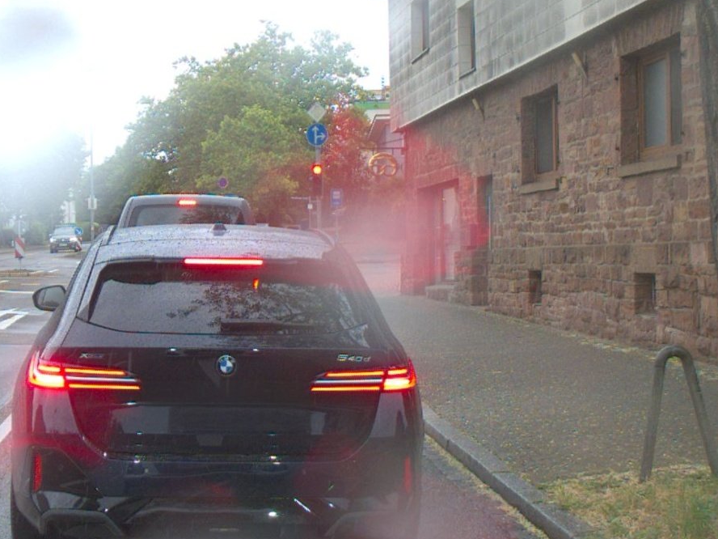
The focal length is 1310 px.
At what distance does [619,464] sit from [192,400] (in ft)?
11.8

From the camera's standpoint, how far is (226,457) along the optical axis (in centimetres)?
524

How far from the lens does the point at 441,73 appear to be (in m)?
23.2

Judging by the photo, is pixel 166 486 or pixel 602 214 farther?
pixel 602 214

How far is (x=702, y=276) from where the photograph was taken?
43.9 feet

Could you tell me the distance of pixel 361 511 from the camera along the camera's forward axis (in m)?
5.35

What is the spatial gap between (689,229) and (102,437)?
9753 millimetres

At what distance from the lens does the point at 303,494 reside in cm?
529

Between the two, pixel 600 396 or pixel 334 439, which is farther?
pixel 600 396

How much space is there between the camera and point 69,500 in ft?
17.0

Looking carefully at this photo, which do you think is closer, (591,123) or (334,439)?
(334,439)

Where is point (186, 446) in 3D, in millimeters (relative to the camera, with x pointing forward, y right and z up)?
(5213, -692, -677)

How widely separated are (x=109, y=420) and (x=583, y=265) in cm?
1211

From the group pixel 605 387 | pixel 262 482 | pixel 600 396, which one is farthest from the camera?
pixel 605 387

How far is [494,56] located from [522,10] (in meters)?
1.50

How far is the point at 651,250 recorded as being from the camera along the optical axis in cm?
1457

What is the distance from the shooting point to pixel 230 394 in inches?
207

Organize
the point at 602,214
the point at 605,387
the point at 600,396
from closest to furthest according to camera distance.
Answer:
1. the point at 600,396
2. the point at 605,387
3. the point at 602,214

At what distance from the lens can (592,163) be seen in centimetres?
1667

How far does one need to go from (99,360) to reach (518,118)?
15.0m

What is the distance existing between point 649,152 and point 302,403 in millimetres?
10841

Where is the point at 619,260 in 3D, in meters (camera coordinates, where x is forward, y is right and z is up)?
(15.49, 3.00, 0.11)

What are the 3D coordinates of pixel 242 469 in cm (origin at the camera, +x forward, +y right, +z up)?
(521, -47, -76)
